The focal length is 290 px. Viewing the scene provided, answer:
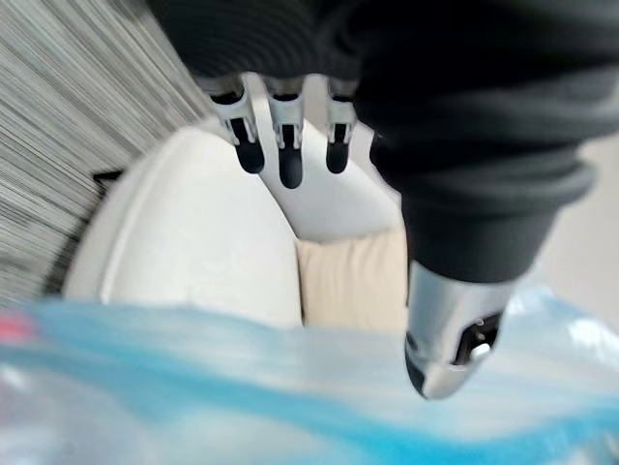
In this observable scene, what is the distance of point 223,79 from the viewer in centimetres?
10.0

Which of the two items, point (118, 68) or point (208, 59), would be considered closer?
point (208, 59)

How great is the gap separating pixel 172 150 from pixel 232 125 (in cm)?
39.3

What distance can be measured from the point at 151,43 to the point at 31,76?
52.2 centimetres

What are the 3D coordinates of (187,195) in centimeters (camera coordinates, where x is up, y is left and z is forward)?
(7.1, 20.7, 46.3)

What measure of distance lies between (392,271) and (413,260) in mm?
700

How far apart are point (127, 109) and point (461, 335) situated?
42.62 inches

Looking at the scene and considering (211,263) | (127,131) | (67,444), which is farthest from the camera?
(127,131)

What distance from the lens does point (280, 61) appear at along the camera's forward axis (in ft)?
0.21

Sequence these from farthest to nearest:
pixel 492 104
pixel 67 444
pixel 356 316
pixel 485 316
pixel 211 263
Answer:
1. pixel 356 316
2. pixel 211 263
3. pixel 67 444
4. pixel 485 316
5. pixel 492 104

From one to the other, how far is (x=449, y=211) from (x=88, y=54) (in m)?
1.09

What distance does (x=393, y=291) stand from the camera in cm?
72.3

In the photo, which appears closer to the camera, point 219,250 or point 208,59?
point 208,59

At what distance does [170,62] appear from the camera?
111.9 cm

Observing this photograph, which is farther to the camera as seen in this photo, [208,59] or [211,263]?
[211,263]

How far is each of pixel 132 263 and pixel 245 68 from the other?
0.37 metres

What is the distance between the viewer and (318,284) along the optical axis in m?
0.70

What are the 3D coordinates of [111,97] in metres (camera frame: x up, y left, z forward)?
(0.402, 0.582, 0.825)

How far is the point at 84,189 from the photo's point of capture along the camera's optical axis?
27.78 inches

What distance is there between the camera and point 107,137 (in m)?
0.79

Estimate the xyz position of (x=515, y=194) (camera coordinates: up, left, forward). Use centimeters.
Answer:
(0.7, -3.1, 4.6)

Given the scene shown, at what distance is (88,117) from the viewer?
2.457 ft

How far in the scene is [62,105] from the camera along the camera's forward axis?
0.69m
